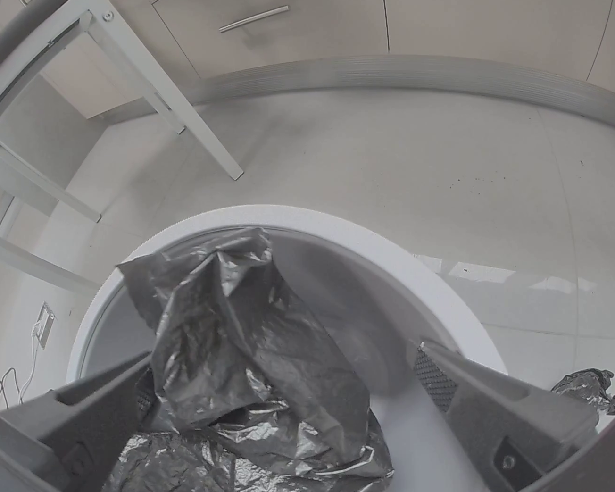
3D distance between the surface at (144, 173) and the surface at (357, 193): 0.600 m
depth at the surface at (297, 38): 0.363 m
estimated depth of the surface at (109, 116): 0.802 m
